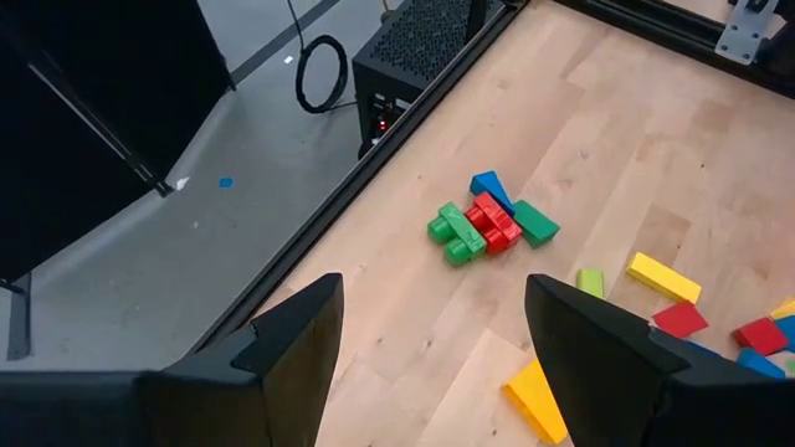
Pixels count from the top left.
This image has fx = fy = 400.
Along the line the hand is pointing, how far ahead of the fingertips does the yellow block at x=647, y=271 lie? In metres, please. 0.300 m.
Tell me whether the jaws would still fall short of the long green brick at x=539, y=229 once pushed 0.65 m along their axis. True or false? False.
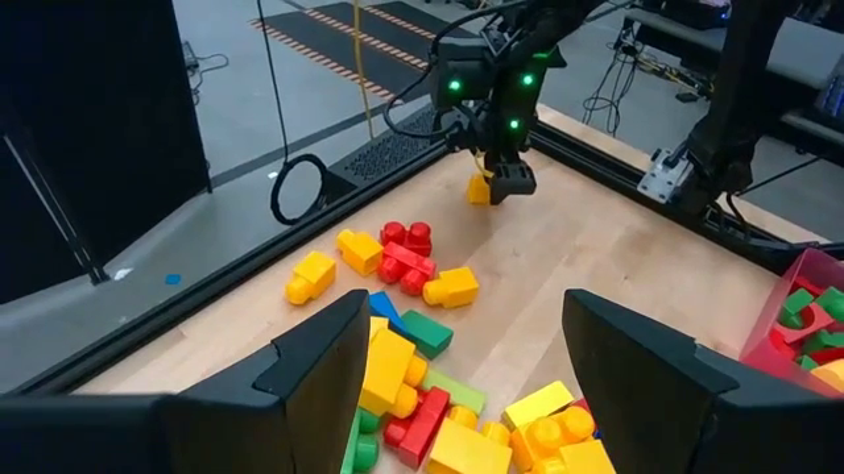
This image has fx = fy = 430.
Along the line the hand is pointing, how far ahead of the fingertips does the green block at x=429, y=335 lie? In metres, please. 0.286 m.
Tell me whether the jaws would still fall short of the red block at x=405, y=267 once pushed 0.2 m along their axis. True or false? True.
